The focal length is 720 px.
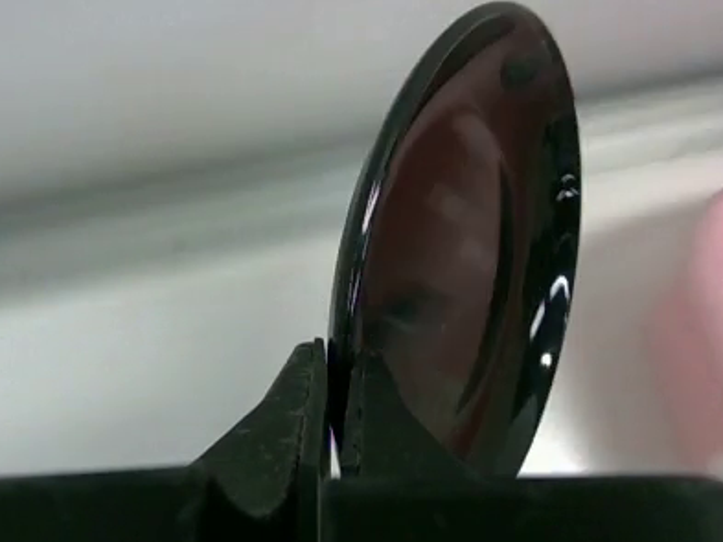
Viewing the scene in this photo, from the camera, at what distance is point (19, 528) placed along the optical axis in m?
0.03

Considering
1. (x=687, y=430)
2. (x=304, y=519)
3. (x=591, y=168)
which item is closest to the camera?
(x=304, y=519)

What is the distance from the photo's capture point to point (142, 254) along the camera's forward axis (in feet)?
1.49

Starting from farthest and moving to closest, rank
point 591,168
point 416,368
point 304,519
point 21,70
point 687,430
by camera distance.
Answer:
point 591,168
point 687,430
point 21,70
point 416,368
point 304,519

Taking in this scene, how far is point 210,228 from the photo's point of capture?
0.46 metres

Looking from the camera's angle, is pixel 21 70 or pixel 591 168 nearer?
pixel 21 70

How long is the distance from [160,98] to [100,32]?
2.61 inches

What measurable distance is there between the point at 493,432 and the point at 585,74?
32.3 cm

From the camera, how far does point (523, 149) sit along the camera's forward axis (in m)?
0.22

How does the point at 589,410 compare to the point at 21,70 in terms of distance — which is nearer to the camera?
the point at 21,70

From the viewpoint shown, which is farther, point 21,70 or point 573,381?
point 573,381

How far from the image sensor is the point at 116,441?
0.43m

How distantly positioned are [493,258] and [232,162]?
11.41 inches

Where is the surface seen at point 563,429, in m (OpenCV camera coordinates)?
(0.121, 0.095, 0.426)

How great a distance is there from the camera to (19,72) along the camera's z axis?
359mm

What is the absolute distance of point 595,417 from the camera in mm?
428

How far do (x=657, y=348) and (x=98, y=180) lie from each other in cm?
36.7

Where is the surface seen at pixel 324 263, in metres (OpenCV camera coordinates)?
(-0.022, -0.005, 0.451)

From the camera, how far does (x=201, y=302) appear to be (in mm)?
448

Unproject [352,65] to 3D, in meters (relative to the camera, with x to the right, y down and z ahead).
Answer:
(-0.005, -0.116, 0.408)

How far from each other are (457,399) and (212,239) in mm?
284

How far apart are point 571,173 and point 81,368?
328 millimetres

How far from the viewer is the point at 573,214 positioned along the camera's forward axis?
237 mm
